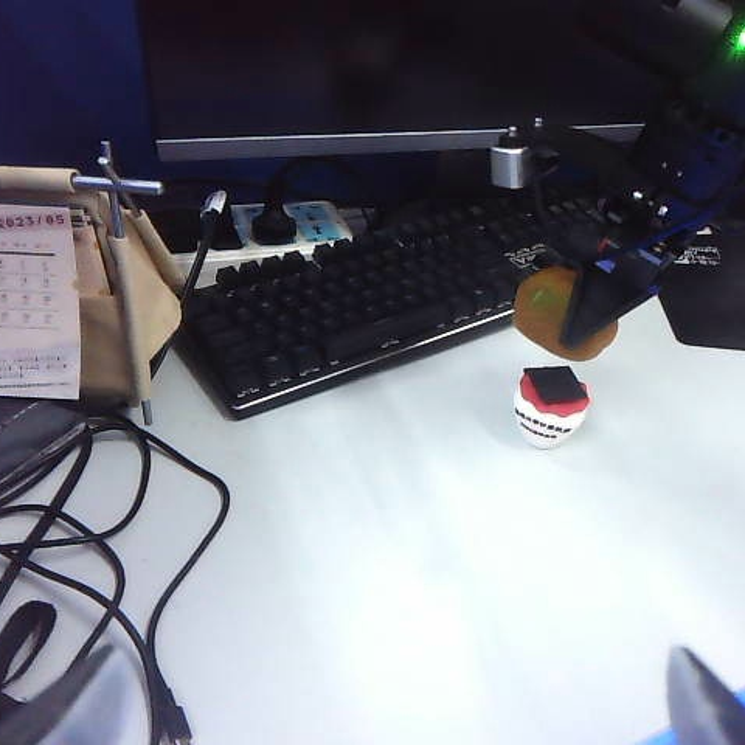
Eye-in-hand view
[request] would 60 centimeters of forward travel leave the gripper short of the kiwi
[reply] no
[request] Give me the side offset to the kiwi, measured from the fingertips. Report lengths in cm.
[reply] right: 6.0 centimeters
